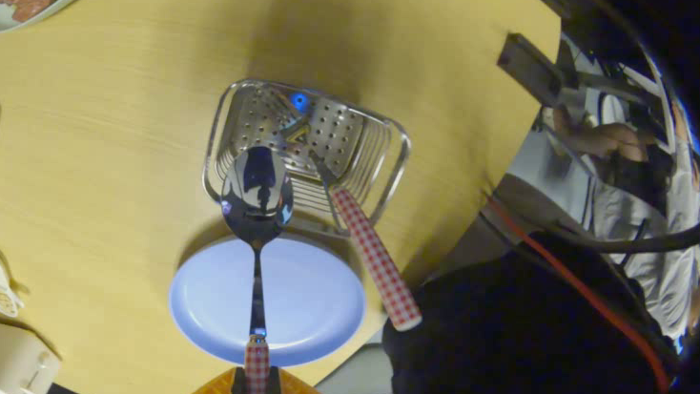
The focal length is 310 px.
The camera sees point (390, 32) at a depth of 0.235 m.
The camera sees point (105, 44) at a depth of 0.187 m.
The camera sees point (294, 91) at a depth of 0.240 m.
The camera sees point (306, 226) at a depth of 0.287 m.
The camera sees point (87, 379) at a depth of 0.330 m.
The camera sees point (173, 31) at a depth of 0.201 m.
